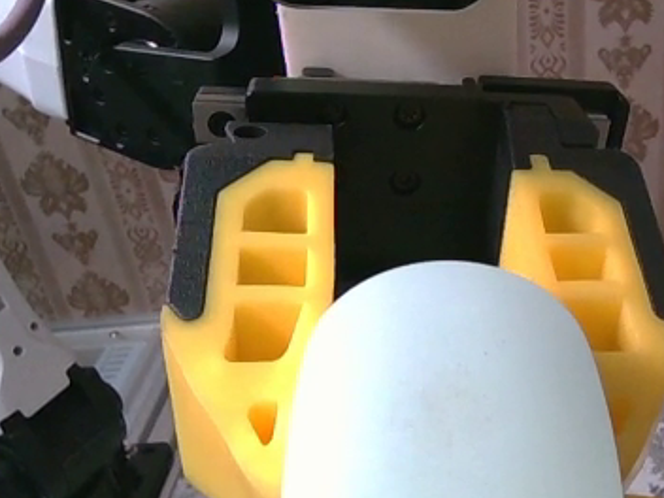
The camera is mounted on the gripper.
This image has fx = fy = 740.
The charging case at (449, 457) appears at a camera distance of 3 in.
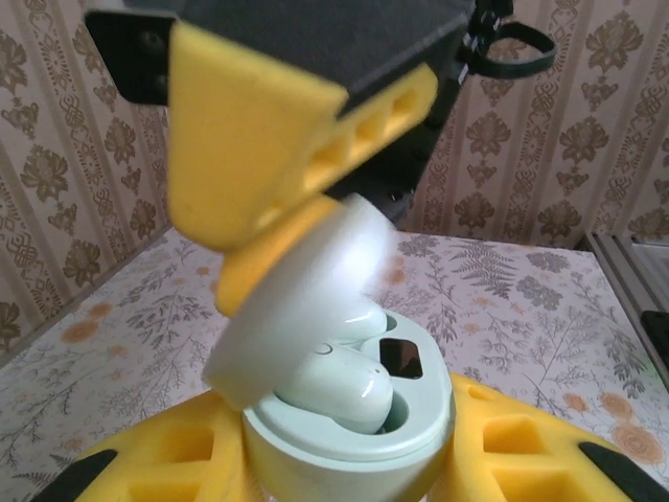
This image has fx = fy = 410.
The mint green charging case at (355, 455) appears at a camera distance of 2 in.
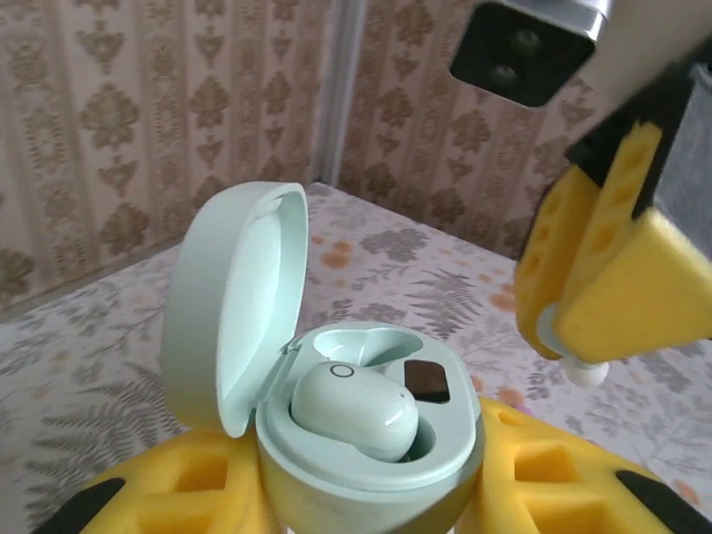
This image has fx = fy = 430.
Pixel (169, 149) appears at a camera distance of 21 in.
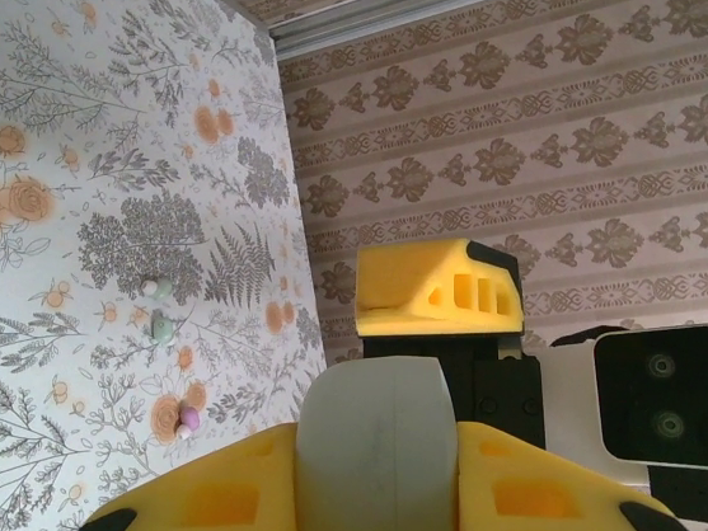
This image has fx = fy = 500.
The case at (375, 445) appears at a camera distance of 3 in.
